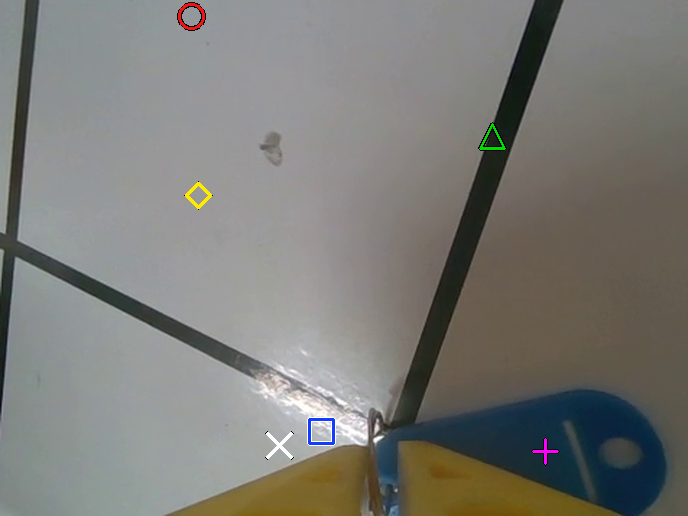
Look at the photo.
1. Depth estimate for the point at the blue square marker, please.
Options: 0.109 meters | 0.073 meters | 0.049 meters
0.109 meters
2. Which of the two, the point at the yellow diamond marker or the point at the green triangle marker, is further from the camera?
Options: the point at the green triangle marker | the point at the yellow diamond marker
the point at the yellow diamond marker
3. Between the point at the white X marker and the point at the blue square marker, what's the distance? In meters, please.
0.011 meters
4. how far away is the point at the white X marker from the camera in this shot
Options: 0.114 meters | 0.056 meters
0.114 meters
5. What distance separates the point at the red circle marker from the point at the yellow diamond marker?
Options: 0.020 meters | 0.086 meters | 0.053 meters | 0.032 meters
0.032 meters
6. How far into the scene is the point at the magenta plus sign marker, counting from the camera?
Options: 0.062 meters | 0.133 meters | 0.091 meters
0.091 meters
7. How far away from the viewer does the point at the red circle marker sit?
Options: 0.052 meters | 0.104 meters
0.104 meters
